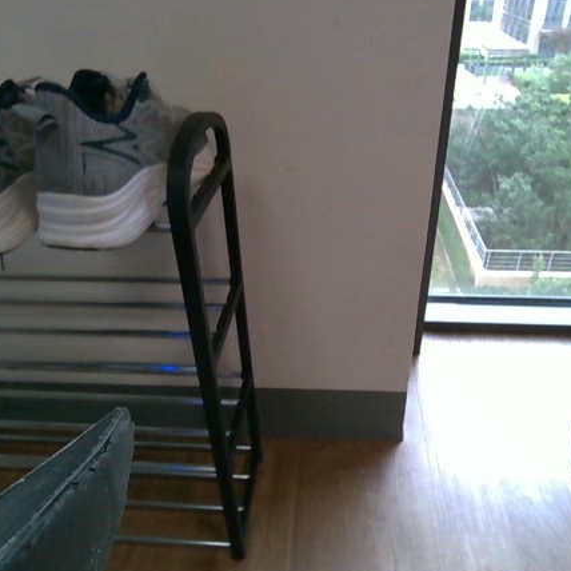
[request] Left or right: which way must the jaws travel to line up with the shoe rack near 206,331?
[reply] left
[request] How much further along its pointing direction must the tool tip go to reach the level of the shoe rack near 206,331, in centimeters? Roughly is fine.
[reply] 31
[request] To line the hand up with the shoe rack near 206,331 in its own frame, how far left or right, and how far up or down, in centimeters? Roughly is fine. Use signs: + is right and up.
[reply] -10, -18
